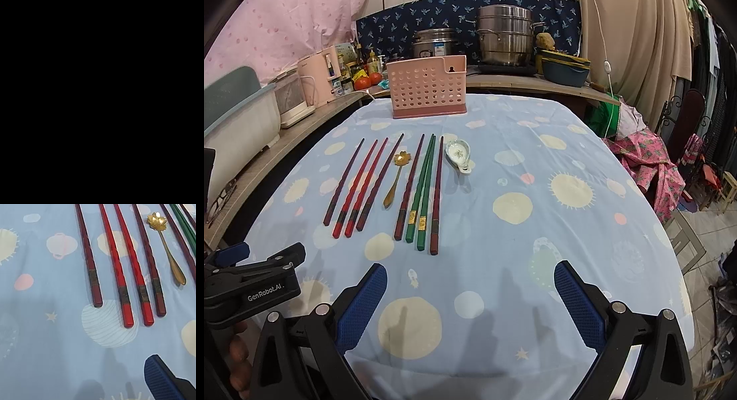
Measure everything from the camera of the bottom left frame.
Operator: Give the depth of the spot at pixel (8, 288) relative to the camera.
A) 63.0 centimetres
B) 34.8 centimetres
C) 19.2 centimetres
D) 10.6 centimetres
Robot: C)
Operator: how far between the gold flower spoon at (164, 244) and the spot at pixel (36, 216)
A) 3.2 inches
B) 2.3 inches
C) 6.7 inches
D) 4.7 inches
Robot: C)
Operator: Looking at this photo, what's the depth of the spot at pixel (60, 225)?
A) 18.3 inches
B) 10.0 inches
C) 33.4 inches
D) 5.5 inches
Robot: B)
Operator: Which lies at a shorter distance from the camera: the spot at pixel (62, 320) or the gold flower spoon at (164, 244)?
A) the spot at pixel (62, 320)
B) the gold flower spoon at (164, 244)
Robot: A)
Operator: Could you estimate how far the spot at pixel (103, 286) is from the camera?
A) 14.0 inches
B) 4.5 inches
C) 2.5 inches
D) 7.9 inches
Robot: D)
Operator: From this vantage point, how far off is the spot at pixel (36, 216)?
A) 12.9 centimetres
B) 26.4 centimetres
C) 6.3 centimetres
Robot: B)
